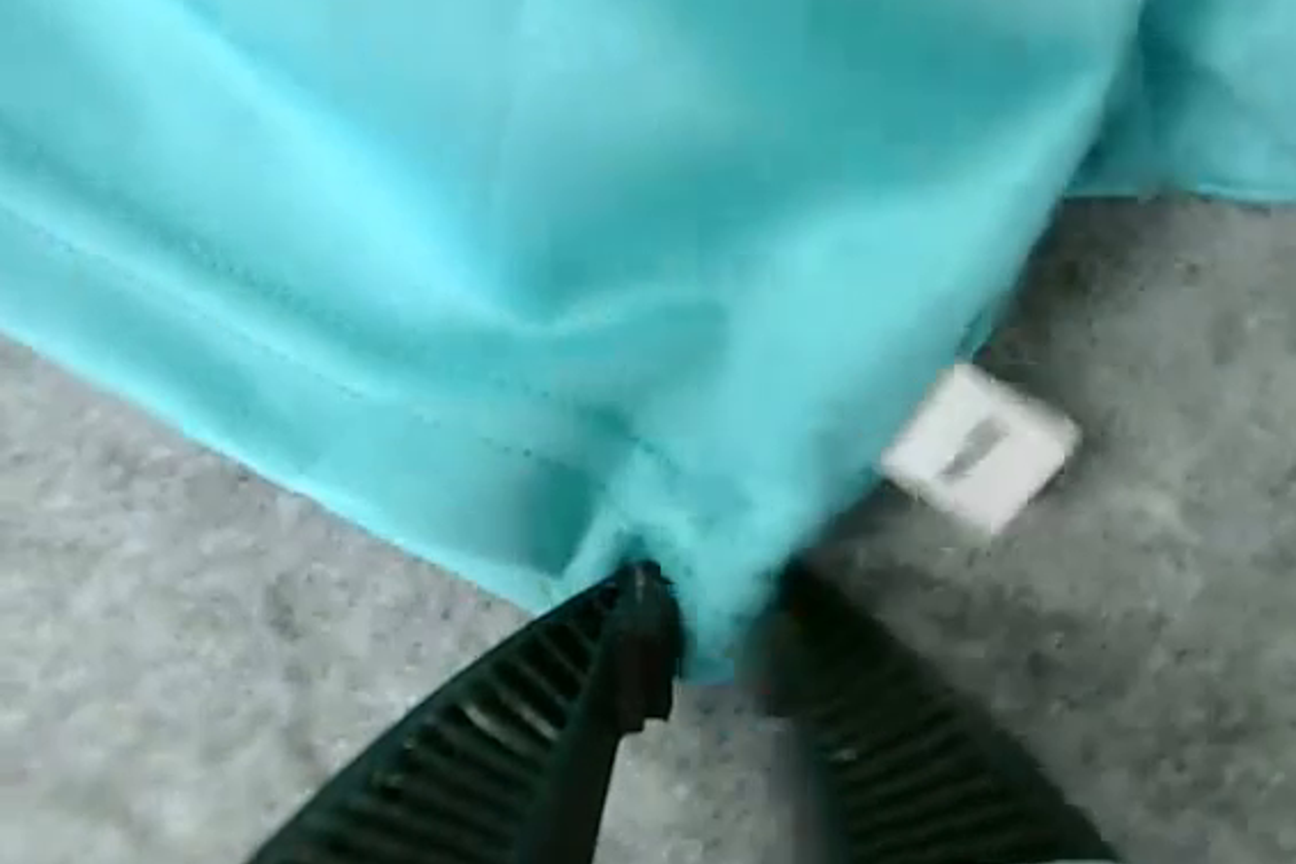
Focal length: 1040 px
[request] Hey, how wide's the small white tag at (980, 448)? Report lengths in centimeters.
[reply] 1.7 cm.
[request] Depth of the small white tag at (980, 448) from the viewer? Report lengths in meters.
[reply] 0.121 m.
